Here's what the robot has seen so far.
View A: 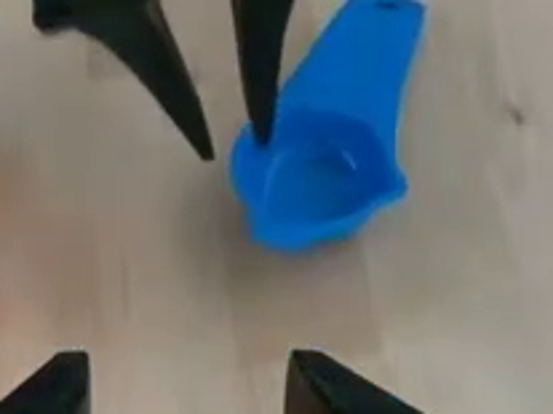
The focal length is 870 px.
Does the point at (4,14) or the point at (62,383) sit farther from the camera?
The point at (4,14) is the farther one.
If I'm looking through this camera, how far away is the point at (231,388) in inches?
The camera is 11.2 in from the point at (231,388).
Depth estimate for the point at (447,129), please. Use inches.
It's 13.3 in away.
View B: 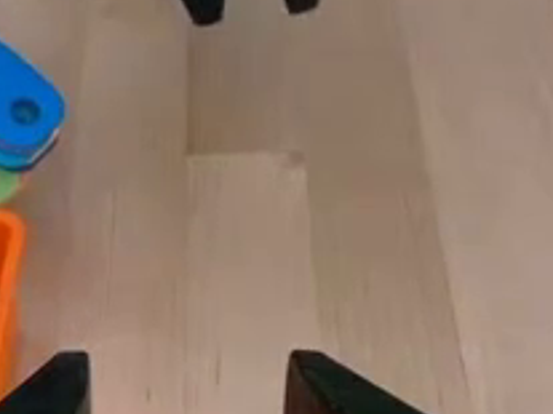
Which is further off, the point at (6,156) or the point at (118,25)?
I'd go with the point at (118,25).
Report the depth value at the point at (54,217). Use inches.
It's about 13.4 in away.
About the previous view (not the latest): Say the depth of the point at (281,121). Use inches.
Close to 12.3 in.
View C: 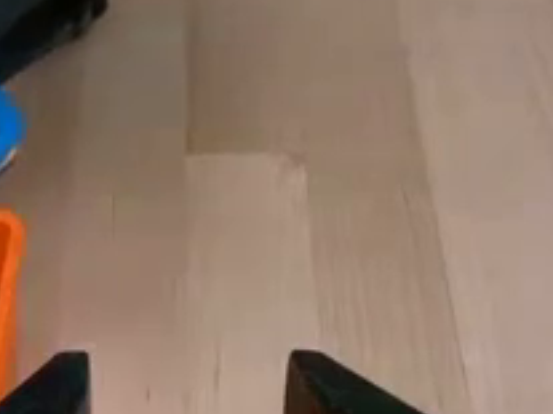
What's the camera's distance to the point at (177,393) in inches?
It's roughly 11.7 in from the lens.
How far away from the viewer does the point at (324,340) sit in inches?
I'd say 12.3 in.
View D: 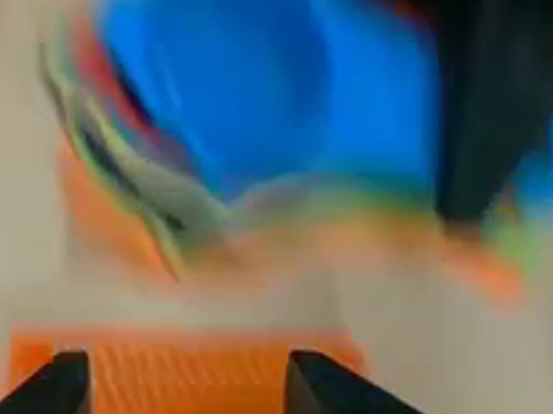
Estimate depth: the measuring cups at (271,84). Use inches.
That's 8.7 in.
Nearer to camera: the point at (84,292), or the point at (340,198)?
Pretty sure it's the point at (340,198).
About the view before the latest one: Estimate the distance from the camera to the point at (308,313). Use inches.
I'd say 12.5 in.
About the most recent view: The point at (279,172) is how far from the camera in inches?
I'd estimate 8.3 in.
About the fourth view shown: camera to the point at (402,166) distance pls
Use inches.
Somewhere near 8.9 in.
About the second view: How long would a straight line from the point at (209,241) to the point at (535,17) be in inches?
Estimated: 7.2 in.
